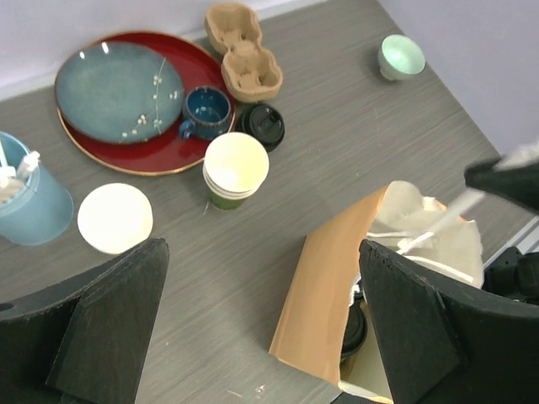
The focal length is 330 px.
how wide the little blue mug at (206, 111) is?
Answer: 8.3 cm
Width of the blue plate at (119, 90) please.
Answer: 20.5 cm
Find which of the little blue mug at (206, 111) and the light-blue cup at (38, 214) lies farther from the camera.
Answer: the little blue mug
